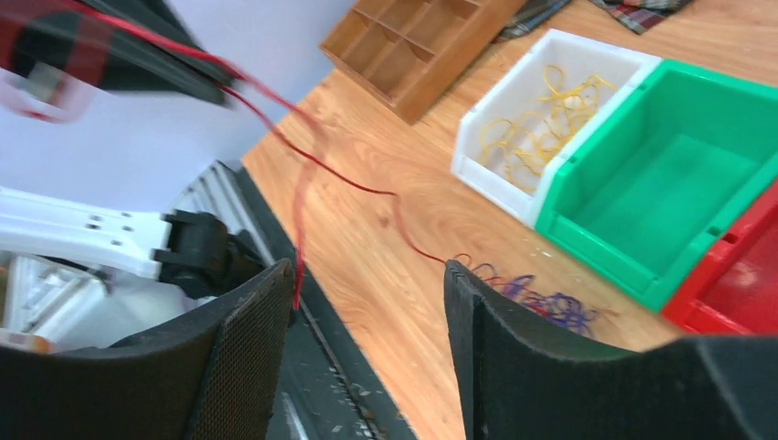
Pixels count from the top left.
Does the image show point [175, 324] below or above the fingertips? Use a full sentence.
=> Point [175, 324] appears below the fingertips in the image.
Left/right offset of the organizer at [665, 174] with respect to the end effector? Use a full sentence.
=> The off-center distance of the organizer at [665, 174] from the gripper centerline is 27.1 centimetres to the right.
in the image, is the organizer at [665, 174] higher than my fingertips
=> Yes.
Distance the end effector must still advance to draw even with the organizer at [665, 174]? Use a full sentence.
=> The forward offset of the organizer at [665, 174] from the gripper's fingertips along the gripper's pointing direction is 19.0 centimetres.
